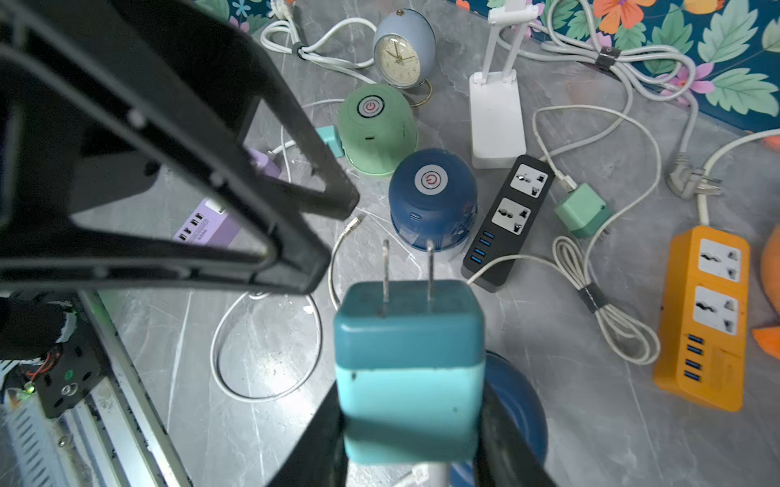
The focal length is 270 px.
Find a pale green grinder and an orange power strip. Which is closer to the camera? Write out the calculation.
Pale green grinder: at (378, 130), depth ~ 27.8 cm
Orange power strip: at (700, 364), depth ~ 24.1 cm
Comparison: 24.1 < 27.8
Closer to the camera: orange power strip
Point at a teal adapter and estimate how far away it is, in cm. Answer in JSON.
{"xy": [583, 212], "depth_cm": 30.3}
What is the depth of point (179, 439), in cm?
30.2
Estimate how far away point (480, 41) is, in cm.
46.2
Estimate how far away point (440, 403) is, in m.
0.072
